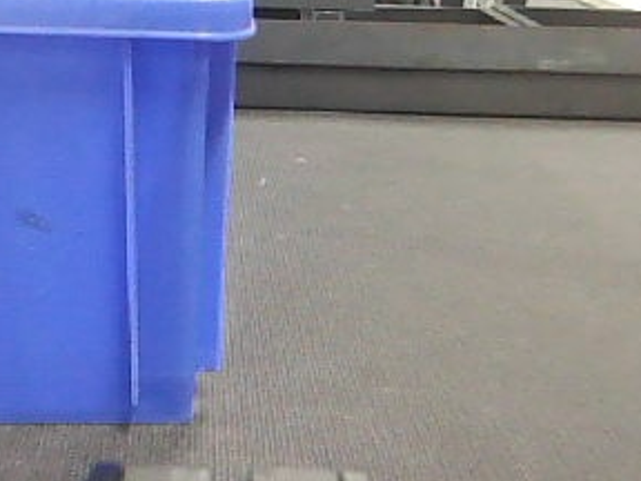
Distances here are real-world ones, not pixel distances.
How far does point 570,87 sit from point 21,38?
771 mm

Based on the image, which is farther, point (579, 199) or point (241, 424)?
point (579, 199)

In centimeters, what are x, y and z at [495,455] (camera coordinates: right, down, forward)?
(6.9, 8.5, 43.9)

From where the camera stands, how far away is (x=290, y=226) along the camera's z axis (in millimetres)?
701

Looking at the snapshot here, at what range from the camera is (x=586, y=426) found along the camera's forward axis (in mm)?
472

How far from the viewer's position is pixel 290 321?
21.75 inches

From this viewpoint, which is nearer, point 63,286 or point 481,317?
point 63,286

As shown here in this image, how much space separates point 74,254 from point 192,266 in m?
0.045

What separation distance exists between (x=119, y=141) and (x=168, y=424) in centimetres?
12.0

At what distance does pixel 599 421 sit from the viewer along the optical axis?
0.478 m

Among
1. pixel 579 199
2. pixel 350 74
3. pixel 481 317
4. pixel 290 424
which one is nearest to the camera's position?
pixel 290 424

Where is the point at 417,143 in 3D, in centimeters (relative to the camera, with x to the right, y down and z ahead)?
(8.0, -8.0, 93.2)

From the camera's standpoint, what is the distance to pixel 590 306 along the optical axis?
61.1 centimetres

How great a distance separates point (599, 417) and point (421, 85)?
59.7cm

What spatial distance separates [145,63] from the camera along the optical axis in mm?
376

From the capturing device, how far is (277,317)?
0.557 metres

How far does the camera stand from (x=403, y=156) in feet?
2.915

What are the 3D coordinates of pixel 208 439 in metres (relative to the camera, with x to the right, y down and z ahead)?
(-0.044, 0.079, 0.426)

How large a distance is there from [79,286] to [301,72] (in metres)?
0.638

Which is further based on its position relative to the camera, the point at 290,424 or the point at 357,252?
the point at 357,252

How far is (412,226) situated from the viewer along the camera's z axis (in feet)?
2.370

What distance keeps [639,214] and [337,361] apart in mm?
351

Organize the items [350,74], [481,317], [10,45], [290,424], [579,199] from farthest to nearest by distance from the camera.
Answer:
[350,74] → [579,199] → [481,317] → [290,424] → [10,45]
